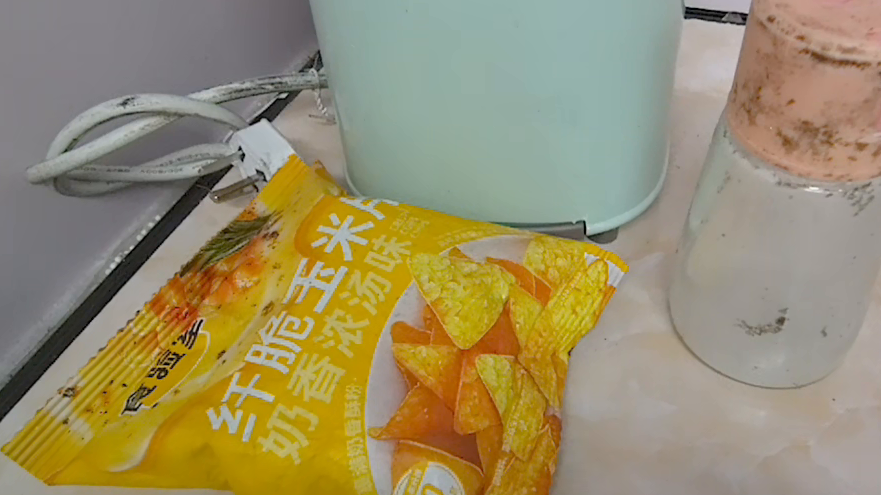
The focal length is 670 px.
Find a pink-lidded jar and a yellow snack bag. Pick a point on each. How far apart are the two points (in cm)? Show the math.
Pink-lidded jar: at (848, 34), depth ≈ 15.3 cm
Yellow snack bag: at (335, 375), depth ≈ 17.5 cm
Gap in the image plane ≈ 14.5 cm
Depth gap = 17.5 - 15.3 = 2.2 cm
Total distance = √(gap in the image plane² + depth gap²) = √(14.5² + 2.2²) = 14.7 cm
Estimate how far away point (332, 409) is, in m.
0.17
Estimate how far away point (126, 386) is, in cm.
18.5
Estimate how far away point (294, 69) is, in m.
0.41
